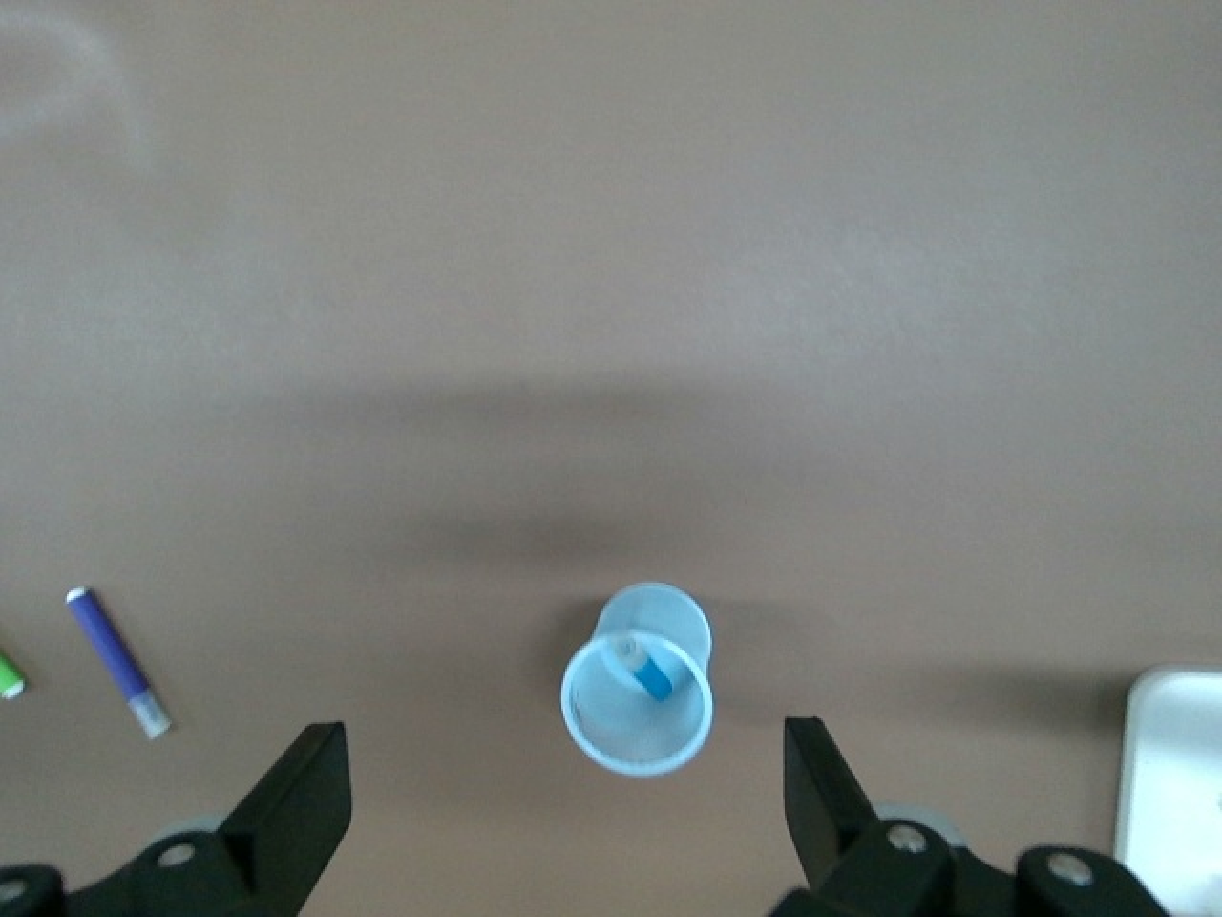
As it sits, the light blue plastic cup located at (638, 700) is 91 mm tall.
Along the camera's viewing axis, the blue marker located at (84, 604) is 584 mm out.
